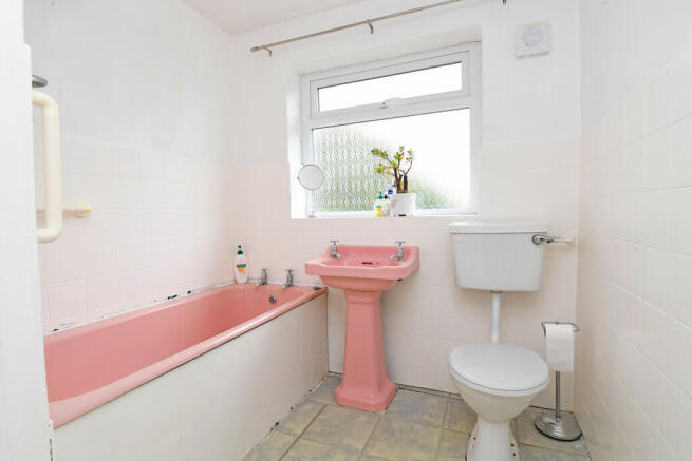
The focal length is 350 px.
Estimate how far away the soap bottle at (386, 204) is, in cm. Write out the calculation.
Endpoints: (386, 193), (385, 216)
Real size ≈ 14.1 cm
Size in the image = √((386 − 385)² + (216 − 193)²) = 23 px
Depth = focal length × real size ÷ size in the image = 350 × 14.1 ÷ 23 = 214.6 cm
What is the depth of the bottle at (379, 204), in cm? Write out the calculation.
Endpoints: (379, 191), (378, 216)
Real size ≈ 15.5 cm
Size in the image = √((379 − 378)² + (216 − 191)²) = 25 px
Depth = focal length × real size ÷ size in the image = 350 × 15.5 ÷ 25 = 217.0 cm
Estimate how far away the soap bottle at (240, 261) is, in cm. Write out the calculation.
Endpoints: (239, 244), (241, 283)
Real size ≈ 26.4 cm
Size in the image = √((241 − 239)² + (283 − 244)²) = 39 px
Depth = focal length × real size ÷ size in the image = 350 × 26.4 ÷ 39 = 236.9 cm
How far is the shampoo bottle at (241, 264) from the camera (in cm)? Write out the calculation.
Endpoints: (239, 244), (241, 283)
Real size ≈ 26.4 cm
Size in the image = √((241 − 239)² + (283 − 244)²) = 39 px
Depth = focal length × real size ÷ size in the image = 350 × 26.4 ÷ 39 = 236.9 cm
